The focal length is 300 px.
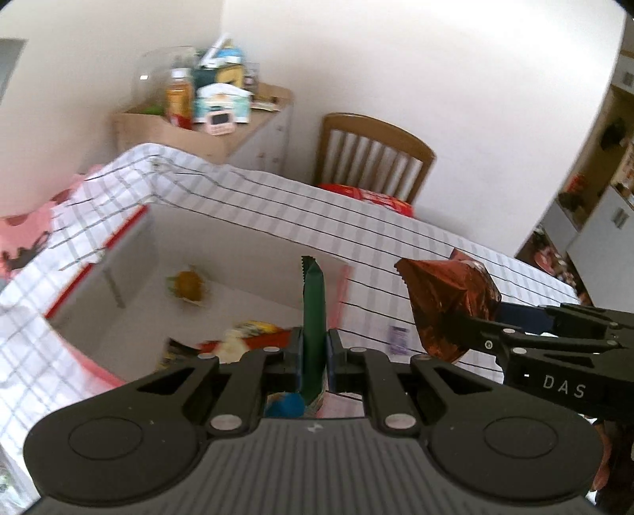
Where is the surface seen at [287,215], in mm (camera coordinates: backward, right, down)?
(-549, -48, -90)

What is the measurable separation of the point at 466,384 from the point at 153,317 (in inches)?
14.82

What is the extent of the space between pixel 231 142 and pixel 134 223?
0.433m

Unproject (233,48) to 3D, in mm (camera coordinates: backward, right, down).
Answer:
(-854, -290, -790)

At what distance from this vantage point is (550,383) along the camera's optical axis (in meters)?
0.091

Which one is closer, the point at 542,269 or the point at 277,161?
the point at 277,161

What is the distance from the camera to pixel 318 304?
12.6 cm

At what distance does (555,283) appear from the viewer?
0.593m

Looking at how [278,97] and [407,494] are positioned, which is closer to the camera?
[407,494]

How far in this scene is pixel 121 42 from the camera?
1.518 ft

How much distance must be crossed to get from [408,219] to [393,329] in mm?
300

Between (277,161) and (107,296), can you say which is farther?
(277,161)

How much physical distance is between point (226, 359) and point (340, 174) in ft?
3.553

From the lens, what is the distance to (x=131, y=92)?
0.587 meters

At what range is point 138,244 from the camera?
34.4 cm

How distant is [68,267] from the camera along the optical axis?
344 mm

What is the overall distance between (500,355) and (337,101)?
1.123m

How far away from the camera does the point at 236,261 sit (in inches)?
14.83

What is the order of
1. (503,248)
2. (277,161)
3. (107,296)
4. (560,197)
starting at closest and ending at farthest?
(107,296) < (277,161) < (503,248) < (560,197)

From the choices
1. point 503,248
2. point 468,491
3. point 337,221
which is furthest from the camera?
point 503,248

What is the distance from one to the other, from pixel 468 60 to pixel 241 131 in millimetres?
864

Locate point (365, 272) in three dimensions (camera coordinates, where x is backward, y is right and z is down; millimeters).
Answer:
(-485, 87, 15)

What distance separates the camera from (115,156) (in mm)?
637
